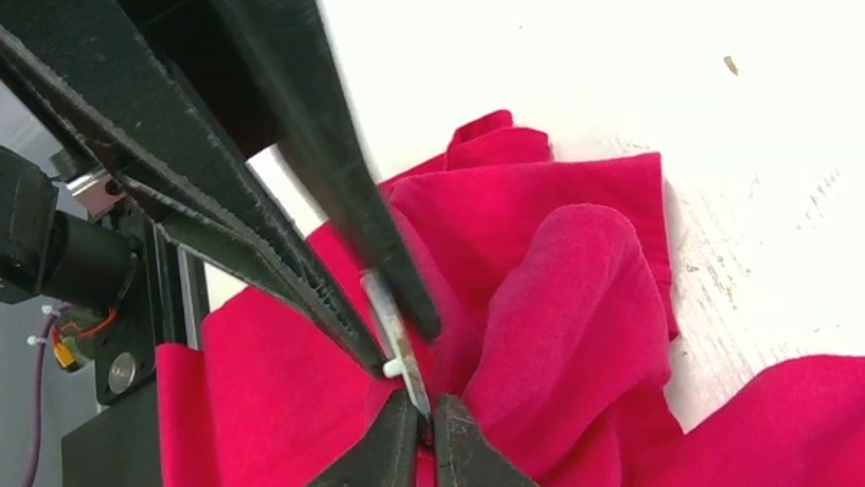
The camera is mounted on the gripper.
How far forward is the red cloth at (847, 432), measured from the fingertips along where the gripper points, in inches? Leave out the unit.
1.3
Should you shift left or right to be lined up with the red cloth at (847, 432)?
right
